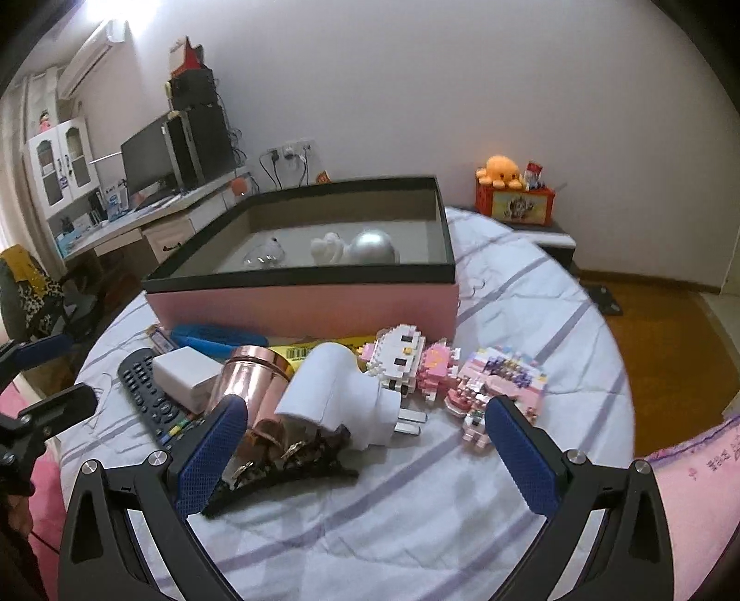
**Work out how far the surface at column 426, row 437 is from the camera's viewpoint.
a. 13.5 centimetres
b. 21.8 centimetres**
a

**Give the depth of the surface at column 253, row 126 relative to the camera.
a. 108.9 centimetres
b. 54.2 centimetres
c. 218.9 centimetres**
a

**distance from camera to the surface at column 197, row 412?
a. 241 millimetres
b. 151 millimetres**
b

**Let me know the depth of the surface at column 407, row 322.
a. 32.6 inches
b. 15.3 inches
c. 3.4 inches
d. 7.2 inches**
d

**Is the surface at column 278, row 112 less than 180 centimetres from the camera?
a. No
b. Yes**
b

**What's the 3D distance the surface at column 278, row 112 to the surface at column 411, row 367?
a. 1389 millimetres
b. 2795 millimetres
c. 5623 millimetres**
a

